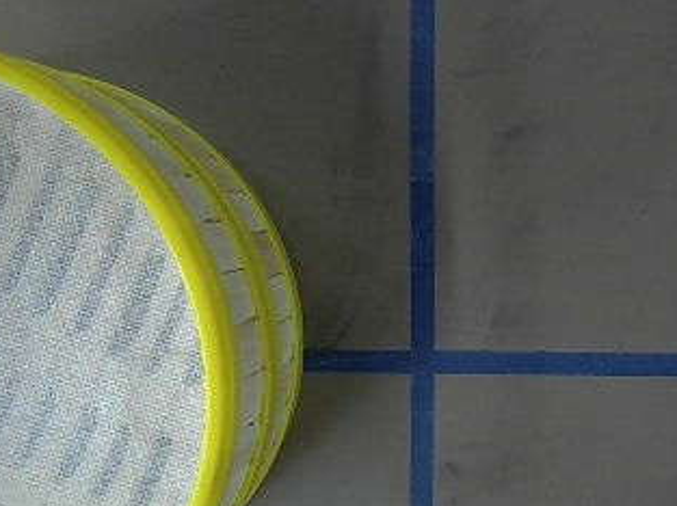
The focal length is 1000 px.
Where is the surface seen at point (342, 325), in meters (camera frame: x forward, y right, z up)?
(0.428, 0.002, -0.031)

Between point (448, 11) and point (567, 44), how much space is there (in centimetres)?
5.0

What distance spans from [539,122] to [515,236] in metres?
0.048

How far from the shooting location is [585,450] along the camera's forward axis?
1.361ft

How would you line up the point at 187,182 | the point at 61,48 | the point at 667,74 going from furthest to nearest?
the point at 61,48, the point at 667,74, the point at 187,182

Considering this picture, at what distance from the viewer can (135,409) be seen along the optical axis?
35.2 cm

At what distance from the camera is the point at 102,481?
0.355 metres

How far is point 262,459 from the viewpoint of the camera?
1.244 ft

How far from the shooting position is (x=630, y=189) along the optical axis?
40.6 cm

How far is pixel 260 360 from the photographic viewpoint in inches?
13.87

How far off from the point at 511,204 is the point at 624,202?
4.7 cm

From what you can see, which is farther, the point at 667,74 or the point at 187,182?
the point at 667,74

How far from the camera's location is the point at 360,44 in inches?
16.56

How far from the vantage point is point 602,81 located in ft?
1.331

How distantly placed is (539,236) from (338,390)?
0.354ft

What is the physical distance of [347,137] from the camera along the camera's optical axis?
1.389ft

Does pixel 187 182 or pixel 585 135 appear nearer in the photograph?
pixel 187 182

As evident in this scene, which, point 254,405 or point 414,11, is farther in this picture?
point 414,11

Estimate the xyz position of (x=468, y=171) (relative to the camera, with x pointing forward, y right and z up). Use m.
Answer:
(0.416, 0.054, 0.034)

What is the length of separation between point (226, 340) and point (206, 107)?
5.76 inches

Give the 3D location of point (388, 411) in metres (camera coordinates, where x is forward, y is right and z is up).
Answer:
(0.427, 0.021, -0.068)

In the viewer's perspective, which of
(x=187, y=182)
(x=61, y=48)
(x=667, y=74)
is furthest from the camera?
(x=61, y=48)

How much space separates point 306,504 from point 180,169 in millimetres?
167
